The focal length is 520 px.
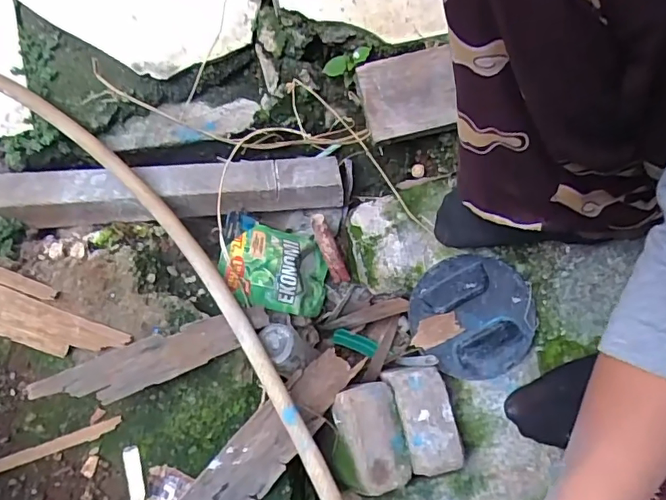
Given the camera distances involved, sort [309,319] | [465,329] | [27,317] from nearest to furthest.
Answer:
[27,317] < [465,329] < [309,319]

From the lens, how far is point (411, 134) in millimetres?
569

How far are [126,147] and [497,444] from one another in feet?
1.809

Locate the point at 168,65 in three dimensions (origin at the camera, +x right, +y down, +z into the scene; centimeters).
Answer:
(-19.1, -21.4, 59.3)

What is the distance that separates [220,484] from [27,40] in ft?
1.784

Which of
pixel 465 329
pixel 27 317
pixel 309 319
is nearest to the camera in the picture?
pixel 27 317

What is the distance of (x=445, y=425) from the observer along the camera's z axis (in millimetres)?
550

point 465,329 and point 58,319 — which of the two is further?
point 465,329

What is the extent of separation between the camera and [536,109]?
0.311m

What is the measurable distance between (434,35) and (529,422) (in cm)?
44.7

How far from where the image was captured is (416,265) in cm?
60.6

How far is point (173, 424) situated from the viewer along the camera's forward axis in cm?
53.4

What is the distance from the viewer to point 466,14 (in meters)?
0.291

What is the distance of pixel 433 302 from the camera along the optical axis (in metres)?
0.593

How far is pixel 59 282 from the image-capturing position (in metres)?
0.538

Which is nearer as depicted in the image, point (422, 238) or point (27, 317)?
point (27, 317)

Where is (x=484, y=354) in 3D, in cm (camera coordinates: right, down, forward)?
(17.1, 11.8, 58.4)

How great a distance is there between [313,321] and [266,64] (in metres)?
0.323

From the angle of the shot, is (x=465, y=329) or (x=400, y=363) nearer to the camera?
(x=465, y=329)

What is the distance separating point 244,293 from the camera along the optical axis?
23.26 inches

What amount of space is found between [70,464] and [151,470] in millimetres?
79

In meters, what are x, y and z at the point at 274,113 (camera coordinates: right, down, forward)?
(-0.071, -0.166, 0.622)

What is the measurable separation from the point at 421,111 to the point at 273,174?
0.188 m
